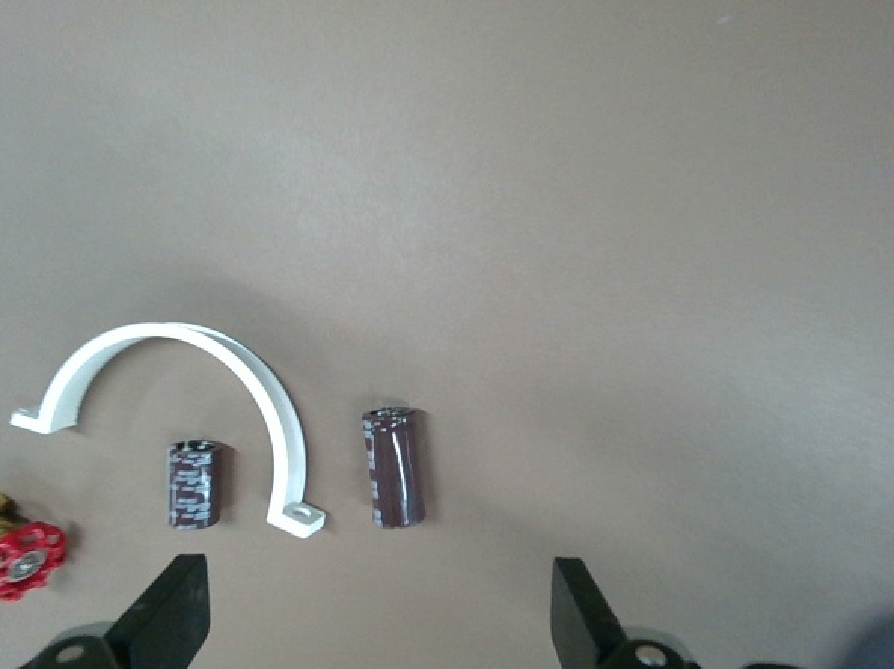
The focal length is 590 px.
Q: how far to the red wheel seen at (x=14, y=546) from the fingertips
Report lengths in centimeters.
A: about 29.5 cm
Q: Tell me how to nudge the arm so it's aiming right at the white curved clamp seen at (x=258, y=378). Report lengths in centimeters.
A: left by 7.7 cm, up by 4.2 cm
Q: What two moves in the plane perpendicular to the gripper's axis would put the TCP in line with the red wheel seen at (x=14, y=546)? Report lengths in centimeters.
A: left by 23.0 cm, down by 6.0 cm
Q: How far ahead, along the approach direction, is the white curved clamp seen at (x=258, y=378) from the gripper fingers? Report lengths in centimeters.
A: about 16.2 cm
